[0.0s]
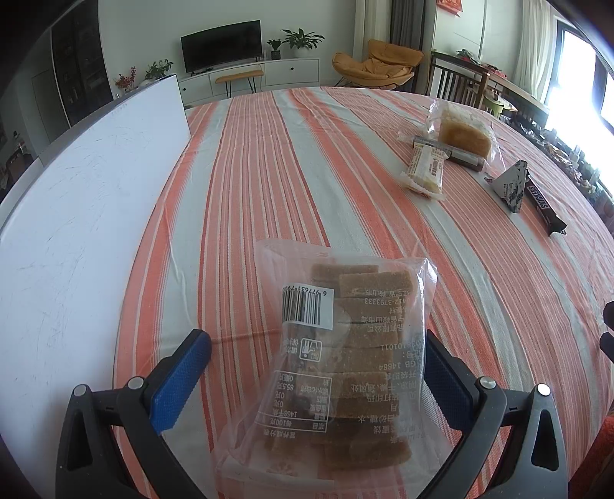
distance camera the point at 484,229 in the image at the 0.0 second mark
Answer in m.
The point at 484,229 in the image at the 0.0 second mark sits about 0.160m away.

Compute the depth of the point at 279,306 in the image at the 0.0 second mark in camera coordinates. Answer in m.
0.124m.

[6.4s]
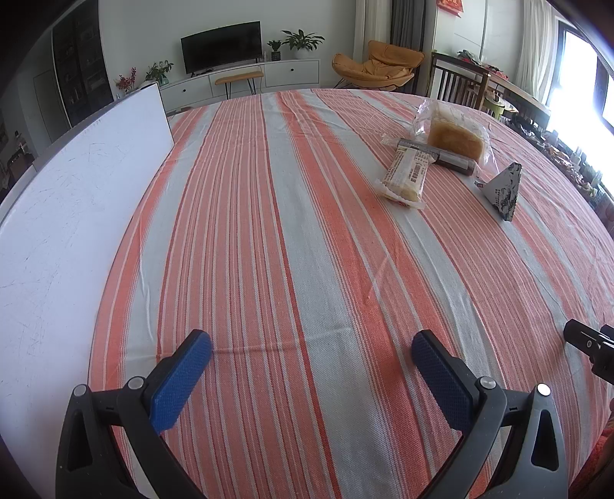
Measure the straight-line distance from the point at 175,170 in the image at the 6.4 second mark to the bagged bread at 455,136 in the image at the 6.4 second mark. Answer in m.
~0.313m

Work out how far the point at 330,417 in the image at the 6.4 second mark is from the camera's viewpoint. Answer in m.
It's 0.090m away.

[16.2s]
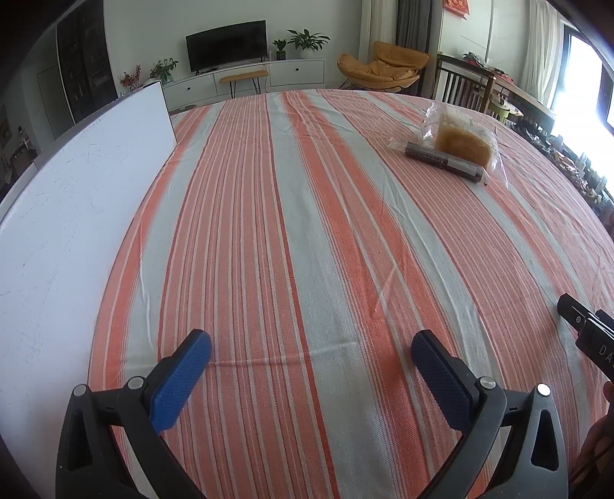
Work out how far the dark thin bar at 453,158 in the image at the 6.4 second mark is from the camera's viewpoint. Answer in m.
I'd estimate 0.205m.

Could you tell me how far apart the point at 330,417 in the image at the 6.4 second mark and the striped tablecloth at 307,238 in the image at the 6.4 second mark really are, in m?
Roughly 0.106m.

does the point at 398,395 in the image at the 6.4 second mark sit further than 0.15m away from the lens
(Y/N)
N.

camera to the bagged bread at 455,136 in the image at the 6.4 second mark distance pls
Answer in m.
Depth: 0.202m.

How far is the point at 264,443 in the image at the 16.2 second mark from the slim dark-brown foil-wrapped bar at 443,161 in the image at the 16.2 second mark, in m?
Roughly 0.277m in a straight line.

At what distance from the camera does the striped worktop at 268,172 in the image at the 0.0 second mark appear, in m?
Roughly 0.197m from the viewpoint.

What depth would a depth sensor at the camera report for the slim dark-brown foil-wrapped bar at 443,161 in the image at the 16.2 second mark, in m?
Depth: 0.205m.

